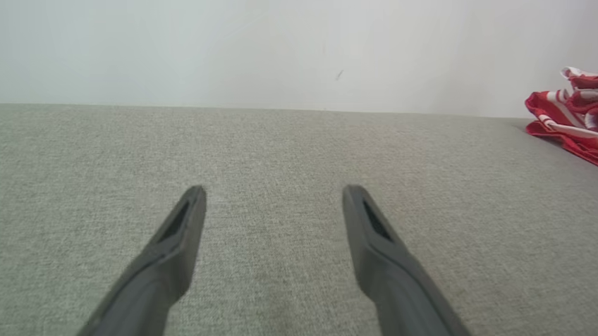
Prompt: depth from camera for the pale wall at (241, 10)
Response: The camera is 42.6 cm from the pale wall at (241, 10).

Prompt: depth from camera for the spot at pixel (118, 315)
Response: The camera is 6.0 cm from the spot at pixel (118, 315).

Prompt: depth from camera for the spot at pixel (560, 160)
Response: The camera is 33.5 cm from the spot at pixel (560, 160).

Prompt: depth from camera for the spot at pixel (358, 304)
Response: The camera is 14.8 cm from the spot at pixel (358, 304).

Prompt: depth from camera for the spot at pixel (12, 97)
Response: The camera is 38.6 cm from the spot at pixel (12, 97).

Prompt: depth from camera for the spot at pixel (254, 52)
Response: The camera is 45.8 cm from the spot at pixel (254, 52).

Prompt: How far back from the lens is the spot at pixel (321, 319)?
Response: The depth is 13.9 cm.

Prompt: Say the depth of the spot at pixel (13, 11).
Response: Somewhere near 34.6 cm.

